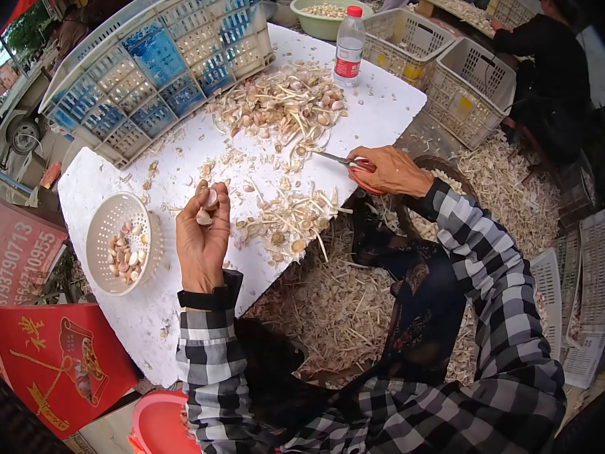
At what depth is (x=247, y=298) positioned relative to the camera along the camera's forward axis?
391mm

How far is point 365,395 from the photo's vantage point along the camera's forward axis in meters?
0.338

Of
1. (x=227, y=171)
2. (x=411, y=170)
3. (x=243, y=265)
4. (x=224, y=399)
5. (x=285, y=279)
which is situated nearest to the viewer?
(x=224, y=399)

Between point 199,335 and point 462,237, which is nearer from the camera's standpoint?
point 199,335

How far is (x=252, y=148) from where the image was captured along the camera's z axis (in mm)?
462

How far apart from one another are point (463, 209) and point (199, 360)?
393 millimetres

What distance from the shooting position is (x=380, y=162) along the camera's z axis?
34.8cm

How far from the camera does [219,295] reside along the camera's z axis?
0.870 feet

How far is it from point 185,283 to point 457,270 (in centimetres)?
36.9

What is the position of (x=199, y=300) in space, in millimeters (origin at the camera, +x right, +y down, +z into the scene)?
(-123, 89, 251)

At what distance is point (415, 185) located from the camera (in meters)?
0.312

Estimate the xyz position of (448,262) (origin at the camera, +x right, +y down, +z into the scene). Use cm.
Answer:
(22.0, 5.4, 29.8)

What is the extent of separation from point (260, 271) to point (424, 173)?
0.320m

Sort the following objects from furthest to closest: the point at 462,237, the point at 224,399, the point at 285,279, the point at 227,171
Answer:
the point at 285,279 > the point at 227,171 > the point at 462,237 > the point at 224,399

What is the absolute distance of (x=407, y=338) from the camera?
1.089 ft

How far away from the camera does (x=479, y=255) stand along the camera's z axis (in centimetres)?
25.4

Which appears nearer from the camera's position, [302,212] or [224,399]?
[224,399]

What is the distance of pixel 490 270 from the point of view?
9.51 inches

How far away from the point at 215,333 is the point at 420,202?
1.077 ft

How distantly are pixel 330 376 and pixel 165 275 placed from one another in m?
0.560

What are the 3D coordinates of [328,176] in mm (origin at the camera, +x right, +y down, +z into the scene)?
(51, -98, 449)

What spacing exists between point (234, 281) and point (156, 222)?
0.257 m
